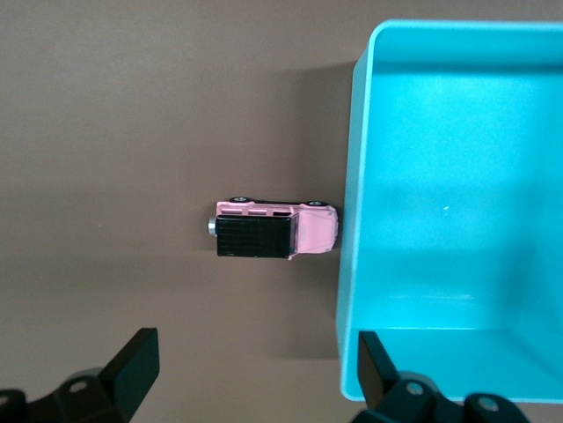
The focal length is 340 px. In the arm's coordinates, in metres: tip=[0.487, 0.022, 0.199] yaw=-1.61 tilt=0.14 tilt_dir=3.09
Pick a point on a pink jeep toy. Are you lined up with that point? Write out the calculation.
Pink jeep toy: at (249, 228)
Spot straight below the gripper: (270, 228)
Offset right in the image ≈ -0.021 m
Offset up in the image ≈ 0.001 m
Image right, in the arm's axes = (cos(yaw), sin(yaw)) = (cos(-1.61), sin(-1.61)) = (-0.039, -0.999)
Image up, in the arm's axes = (-sin(yaw), cos(yaw)) = (0.999, -0.039)
Move = offset right * image right + offset up * image up = -0.021 * (-0.039, -0.999) + 0.001 * (0.999, -0.039) = (0.002, 0.021) m
New position = tip + move = (0.487, 0.022) + (0.002, 0.021) = (0.489, 0.043) m
Distance to move = sqrt(0.002^2 + 0.021^2) = 0.021 m
Lined up (within 0.02 m)? 0.021 >= 0.02, so no
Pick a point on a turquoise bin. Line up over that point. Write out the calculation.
Turquoise bin: at (452, 263)
Spot straight below the gripper: (270, 228)
Offset right in the image ≈ 0.204 m
Offset up in the image ≈ -0.057 m
Image right, in the arm's axes = (cos(yaw), sin(yaw)) = (cos(-1.61), sin(-1.61)) = (-0.039, -0.999)
Image up, in the arm's axes = (-sin(yaw), cos(yaw)) = (0.999, -0.039)
Move = offset right * image right + offset up * image up = 0.204 * (-0.039, -0.999) + (-0.057) * (0.999, -0.039) = (-0.065, -0.202) m
New position = tip + move = (0.487, 0.022) + (-0.065, -0.202) = (0.422, -0.180) m
Distance to move = sqrt((-0.065)^2 + (-0.202)^2) = 0.212 m
Lined up before the move (within 0.02 m)? 0.212 >= 0.02, so no
